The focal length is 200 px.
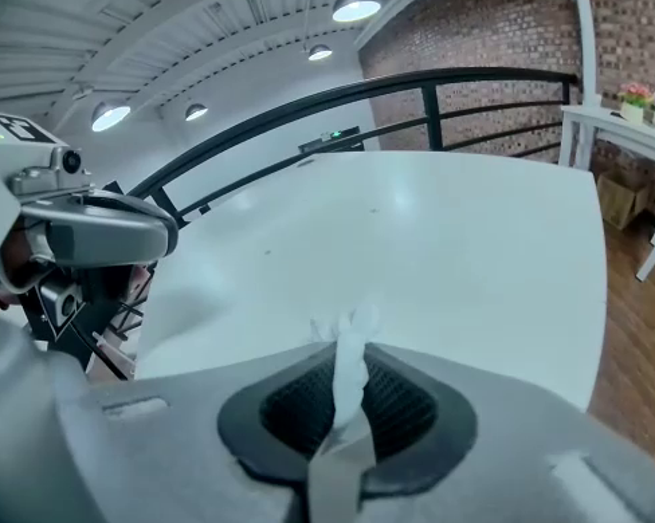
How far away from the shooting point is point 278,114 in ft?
2.324

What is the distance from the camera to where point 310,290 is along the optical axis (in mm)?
185

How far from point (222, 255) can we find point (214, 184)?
6.032 meters

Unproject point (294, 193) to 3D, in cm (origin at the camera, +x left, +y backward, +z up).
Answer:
(7.2, -41.7, 14.2)

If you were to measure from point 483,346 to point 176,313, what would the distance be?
319mm

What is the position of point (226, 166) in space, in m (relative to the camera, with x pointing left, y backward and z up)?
(2.799, -4.960, 2.479)

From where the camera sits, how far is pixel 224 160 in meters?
4.859

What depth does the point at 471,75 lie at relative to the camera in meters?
0.618

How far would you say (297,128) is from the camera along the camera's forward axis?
186.59 inches

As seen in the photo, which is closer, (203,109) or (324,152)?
(324,152)

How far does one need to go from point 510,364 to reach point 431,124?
3.606 ft

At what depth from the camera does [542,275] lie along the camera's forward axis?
0.103m

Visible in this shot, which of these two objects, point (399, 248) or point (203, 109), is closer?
point (399, 248)

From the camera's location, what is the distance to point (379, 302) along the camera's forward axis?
14.9 centimetres

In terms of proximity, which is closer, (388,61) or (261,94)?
(388,61)

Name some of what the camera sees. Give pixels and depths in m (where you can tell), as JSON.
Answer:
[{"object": "table", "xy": [461, 247], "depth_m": 0.156}, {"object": "tissue", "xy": [346, 333]}]

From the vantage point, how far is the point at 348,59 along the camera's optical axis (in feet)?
12.444

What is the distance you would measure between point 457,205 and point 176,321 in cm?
36.2
